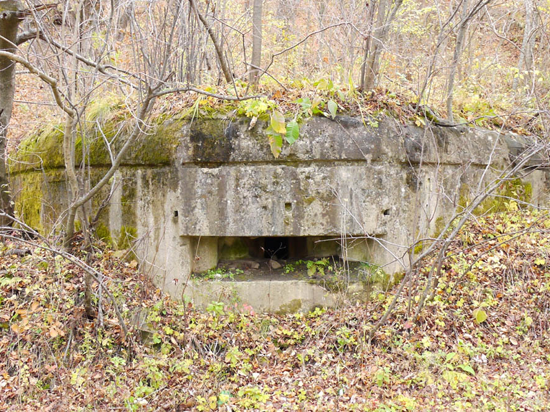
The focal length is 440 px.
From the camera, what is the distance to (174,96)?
461 centimetres

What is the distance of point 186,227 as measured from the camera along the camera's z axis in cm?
424

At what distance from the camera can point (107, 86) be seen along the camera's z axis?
5.68 metres

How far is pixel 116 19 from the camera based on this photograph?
13.8 feet

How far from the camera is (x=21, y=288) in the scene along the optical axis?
4.30m

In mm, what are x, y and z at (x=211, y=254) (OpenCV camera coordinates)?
(-663, 507, 4576)

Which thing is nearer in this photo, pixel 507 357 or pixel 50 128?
pixel 507 357

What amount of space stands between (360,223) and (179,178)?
1.81m

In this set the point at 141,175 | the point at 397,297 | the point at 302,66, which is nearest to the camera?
the point at 397,297

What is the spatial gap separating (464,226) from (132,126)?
3927mm

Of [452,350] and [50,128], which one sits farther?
[50,128]

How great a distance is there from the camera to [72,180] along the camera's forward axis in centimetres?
389

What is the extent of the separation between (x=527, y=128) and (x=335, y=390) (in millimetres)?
4833

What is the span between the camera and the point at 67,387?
3.35 metres

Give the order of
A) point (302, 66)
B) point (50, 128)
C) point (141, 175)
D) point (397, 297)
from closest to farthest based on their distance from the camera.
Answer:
point (397, 297) < point (141, 175) < point (50, 128) < point (302, 66)

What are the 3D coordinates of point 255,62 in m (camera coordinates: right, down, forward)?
(-0.25, -1.86, 5.65)

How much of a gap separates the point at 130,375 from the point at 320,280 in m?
1.92

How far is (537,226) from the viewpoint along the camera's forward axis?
5.08 metres

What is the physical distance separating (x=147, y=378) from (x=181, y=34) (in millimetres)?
3139

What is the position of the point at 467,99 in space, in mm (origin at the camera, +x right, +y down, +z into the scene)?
(2643, -1470, 5975)

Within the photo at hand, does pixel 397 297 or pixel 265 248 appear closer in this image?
pixel 397 297

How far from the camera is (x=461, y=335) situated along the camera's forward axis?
13.2 feet

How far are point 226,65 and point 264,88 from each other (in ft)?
1.62
